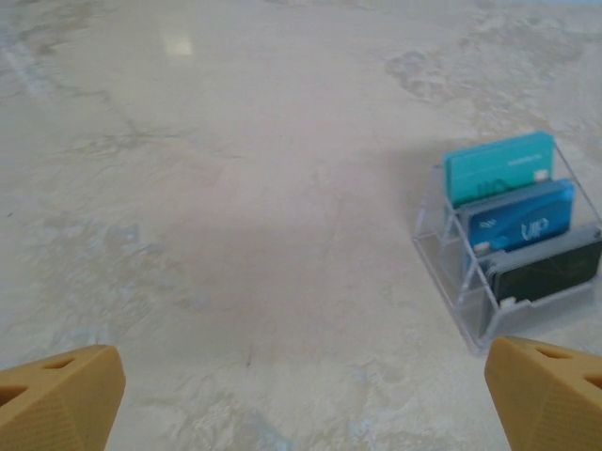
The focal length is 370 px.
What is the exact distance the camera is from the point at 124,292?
25.7 cm

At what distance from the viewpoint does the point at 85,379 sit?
8.0cm

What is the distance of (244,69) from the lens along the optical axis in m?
0.380

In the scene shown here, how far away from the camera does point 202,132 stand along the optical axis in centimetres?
33.5

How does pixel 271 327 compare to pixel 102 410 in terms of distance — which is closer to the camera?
pixel 102 410

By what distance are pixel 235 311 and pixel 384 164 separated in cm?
18.0

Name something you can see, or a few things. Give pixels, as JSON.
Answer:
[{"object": "clear stand", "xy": [452, 272]}]

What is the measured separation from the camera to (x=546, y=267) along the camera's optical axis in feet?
0.748

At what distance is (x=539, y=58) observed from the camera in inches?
16.42

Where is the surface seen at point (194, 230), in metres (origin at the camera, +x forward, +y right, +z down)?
(0.284, -0.080, 0.006)

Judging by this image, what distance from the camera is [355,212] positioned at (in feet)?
0.983

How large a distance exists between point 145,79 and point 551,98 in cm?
42.3

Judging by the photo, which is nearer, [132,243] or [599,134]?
[132,243]

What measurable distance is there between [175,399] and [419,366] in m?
0.158

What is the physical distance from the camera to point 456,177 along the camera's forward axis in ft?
0.794

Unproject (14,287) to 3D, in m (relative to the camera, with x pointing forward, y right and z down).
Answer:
(0.255, -0.199, 0.045)

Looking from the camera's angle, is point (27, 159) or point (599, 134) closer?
point (27, 159)

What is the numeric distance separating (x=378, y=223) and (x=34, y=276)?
25.9 centimetres
